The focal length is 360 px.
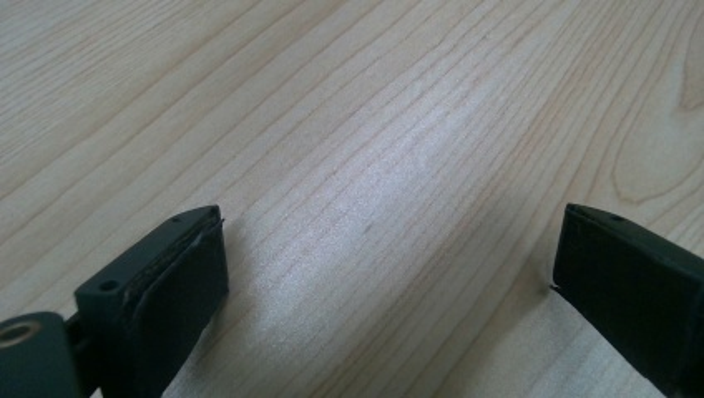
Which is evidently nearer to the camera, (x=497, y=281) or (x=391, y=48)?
(x=497, y=281)

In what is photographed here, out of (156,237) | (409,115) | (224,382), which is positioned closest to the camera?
(156,237)

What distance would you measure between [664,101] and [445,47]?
0.076m

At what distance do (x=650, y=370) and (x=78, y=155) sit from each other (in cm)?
15.3

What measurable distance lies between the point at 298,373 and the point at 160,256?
51 mm

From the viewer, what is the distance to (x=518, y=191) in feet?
0.364

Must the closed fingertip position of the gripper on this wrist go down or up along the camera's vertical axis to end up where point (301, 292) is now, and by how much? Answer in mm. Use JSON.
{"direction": "down", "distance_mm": 19}

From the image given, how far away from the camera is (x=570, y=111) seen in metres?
0.119

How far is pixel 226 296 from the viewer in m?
0.099

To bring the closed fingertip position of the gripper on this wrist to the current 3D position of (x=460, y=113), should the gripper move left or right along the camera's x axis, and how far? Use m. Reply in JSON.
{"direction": "right", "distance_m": 0.026}

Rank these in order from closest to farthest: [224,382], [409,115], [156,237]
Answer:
[156,237], [224,382], [409,115]

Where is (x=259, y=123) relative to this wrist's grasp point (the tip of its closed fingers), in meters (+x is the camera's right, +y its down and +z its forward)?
(-0.039, -0.032, 0.002)

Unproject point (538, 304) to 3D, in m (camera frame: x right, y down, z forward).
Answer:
(0.053, 0.030, 0.101)

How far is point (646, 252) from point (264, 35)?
0.403 feet

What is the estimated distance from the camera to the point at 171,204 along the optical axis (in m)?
0.107

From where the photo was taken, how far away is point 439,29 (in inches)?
5.04

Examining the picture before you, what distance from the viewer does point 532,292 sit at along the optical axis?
0.335ft

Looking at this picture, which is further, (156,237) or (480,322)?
(480,322)

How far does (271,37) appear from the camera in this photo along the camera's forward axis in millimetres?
125

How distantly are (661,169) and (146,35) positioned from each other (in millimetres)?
176

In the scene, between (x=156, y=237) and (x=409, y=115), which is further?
(x=409, y=115)

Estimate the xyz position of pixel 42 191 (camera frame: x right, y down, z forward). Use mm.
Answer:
(-93, -2, 107)

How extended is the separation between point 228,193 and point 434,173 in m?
0.063

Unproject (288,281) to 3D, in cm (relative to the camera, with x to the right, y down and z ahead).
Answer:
(-1.8, 2.3, 10.1)

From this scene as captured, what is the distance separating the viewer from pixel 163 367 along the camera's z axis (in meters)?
0.064

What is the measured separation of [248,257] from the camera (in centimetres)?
10.3

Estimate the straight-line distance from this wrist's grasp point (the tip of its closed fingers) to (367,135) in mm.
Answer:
28
